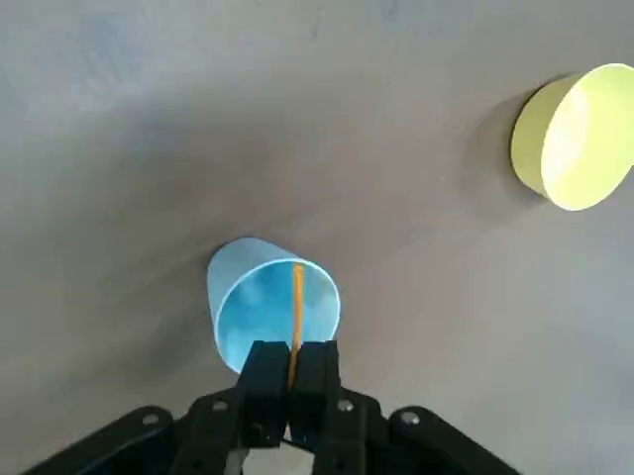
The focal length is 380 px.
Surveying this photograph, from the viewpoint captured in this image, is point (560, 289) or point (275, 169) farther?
point (560, 289)

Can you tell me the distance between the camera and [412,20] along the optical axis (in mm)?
273

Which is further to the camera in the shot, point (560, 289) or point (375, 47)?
point (560, 289)

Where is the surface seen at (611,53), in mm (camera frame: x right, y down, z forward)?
(268, -173, 350)

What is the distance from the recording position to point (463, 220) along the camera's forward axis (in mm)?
354

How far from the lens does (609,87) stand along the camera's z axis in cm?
32.6

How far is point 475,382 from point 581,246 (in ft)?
0.644

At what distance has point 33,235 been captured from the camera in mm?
234

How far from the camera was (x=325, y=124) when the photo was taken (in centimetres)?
27.6

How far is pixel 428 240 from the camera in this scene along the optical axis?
0.348 metres

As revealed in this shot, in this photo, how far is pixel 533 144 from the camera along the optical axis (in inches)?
12.24

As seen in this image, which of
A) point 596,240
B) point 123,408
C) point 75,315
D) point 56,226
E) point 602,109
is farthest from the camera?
point 596,240

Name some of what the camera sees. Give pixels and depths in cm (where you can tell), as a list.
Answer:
- cup brush [298, 315]
- blue IKEA cup [272, 307]: 28.2 cm

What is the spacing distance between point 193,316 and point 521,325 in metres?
0.364

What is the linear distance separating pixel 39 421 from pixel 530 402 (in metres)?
0.542

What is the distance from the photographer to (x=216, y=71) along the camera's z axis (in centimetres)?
24.0

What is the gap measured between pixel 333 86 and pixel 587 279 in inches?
15.61

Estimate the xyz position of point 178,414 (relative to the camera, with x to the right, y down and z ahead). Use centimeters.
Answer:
(-11.7, 14.3, 31.6)
